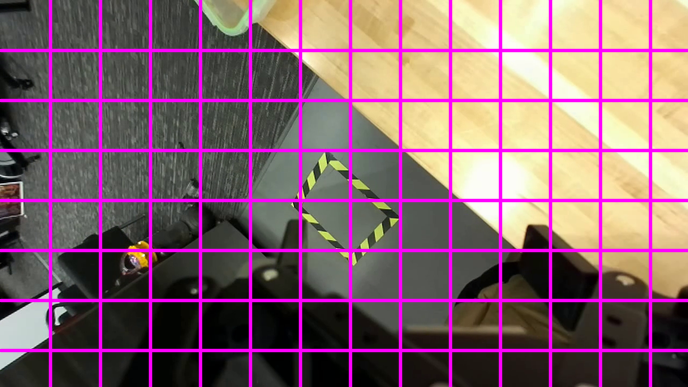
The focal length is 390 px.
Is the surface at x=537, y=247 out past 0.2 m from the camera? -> Nope
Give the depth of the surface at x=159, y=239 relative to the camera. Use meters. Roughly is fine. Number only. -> 2.4
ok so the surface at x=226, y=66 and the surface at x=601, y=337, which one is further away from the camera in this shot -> surface at x=226, y=66
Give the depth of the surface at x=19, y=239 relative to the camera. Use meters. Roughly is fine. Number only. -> 5.5
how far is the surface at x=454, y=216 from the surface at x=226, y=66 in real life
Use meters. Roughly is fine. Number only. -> 1.4
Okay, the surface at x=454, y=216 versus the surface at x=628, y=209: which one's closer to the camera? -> surface at x=628, y=209
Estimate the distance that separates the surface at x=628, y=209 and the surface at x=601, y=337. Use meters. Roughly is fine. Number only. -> 0.5
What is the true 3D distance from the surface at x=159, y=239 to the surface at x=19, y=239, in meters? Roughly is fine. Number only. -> 4.6
